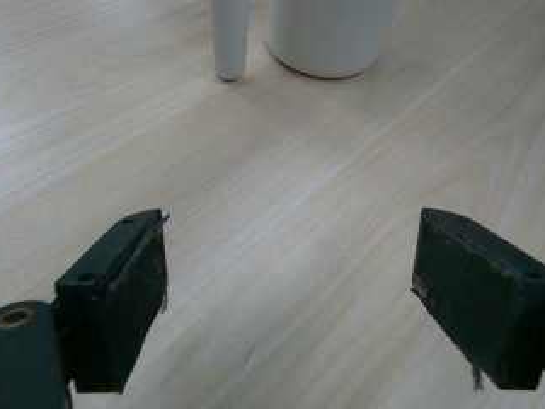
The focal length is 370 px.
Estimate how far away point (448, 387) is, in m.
0.124
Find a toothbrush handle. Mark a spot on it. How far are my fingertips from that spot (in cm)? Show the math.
Where the fingertips would meet: at (293, 229), depth ~ 11.4 cm
Toothbrush handle: at (230, 63), depth ~ 20.2 cm
Ahead = object depth - fingertip depth = 20.2 - 11.4 = 8.8 cm
Right of the fingertips ~ -2.7 cm
Down from the fingertips ~ -8.4 cm
Distance = sqrt(ahead**2 + right**2 + down**2) = sqrt(8.8**2 + (-2.7)**2 + (-8.4)**2) = 12.5 cm
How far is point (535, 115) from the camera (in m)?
0.219
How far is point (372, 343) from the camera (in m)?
0.131
